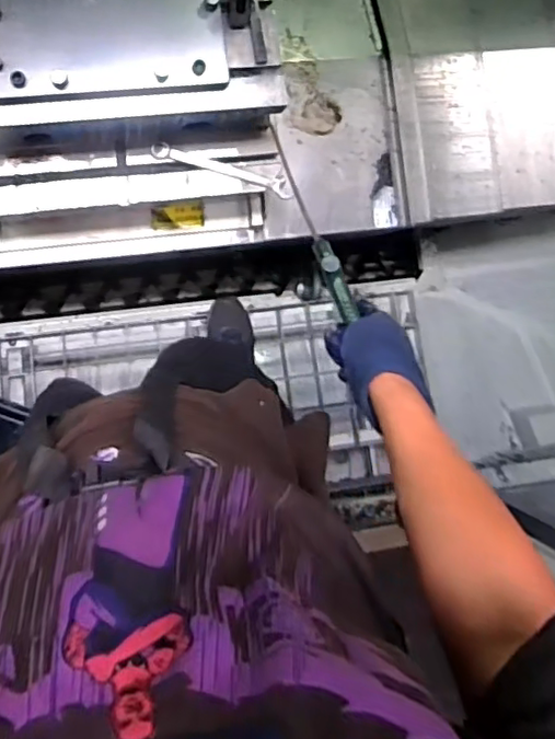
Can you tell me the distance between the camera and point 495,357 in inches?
68.29

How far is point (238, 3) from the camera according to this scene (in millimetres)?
884

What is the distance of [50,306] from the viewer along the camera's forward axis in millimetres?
1622

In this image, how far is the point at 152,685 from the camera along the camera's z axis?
288mm

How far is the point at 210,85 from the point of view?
932 mm

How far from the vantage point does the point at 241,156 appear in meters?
1.088

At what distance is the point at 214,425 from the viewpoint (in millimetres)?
554

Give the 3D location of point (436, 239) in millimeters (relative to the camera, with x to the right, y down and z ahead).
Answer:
(415, -374, 1716)

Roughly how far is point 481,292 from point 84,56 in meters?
1.225

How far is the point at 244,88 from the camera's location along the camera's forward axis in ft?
3.152

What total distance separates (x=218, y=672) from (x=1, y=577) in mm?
120

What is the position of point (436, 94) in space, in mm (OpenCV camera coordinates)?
(352, -615, 1325)

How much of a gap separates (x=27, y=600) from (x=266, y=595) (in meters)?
0.111

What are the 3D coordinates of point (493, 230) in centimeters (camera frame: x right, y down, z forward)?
(55.8, -39.4, 170.9)

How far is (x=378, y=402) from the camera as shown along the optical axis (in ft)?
1.921

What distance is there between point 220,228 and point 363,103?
16.29 inches
